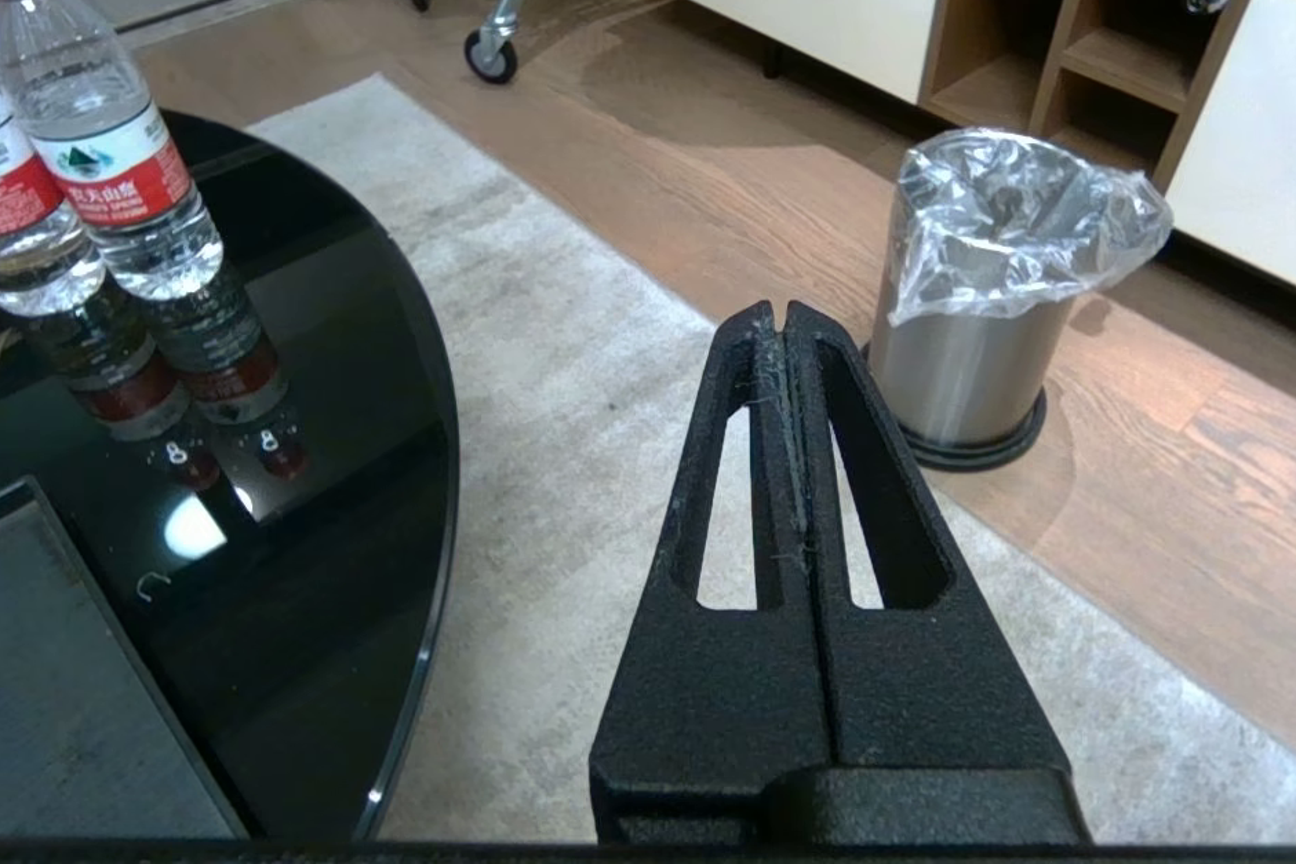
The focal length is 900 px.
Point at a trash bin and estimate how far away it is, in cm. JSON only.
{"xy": [993, 303], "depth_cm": 76.1}
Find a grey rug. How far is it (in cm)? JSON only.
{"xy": [575, 342], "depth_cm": 117.0}
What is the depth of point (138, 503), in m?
0.432
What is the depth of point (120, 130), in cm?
44.2
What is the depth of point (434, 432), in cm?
45.5
